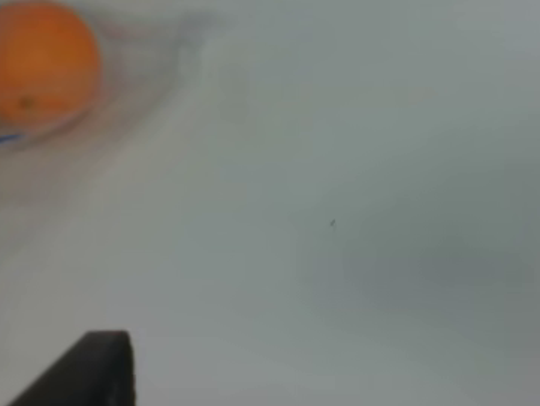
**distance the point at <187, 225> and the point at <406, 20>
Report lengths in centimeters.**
18.1 cm

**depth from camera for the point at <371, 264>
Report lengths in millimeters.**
425 mm

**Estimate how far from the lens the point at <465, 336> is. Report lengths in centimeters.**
38.8 cm

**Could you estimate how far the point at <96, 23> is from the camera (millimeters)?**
606 mm

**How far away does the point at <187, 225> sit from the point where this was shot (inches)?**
18.6 in

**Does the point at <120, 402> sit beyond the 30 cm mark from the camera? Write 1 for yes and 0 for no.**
0

